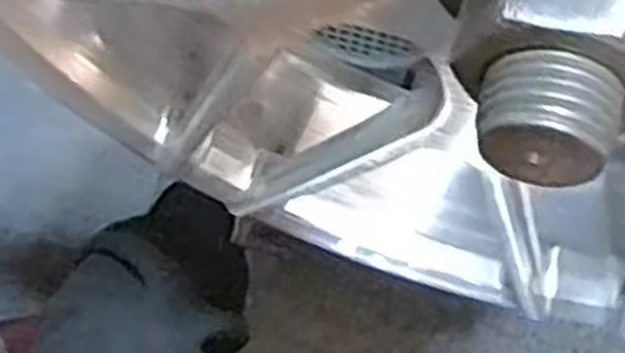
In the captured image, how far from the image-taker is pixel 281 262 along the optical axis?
89.7 cm

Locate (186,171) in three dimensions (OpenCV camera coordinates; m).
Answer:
(-0.064, -0.003, 0.482)

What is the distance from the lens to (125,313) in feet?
1.53

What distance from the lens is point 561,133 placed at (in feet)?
0.83

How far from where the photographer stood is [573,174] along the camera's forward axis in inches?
10.27

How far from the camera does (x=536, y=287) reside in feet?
1.64

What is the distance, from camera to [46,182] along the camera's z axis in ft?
3.10

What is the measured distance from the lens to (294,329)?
0.90 meters

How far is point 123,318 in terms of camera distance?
462mm

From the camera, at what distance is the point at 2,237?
0.92 m
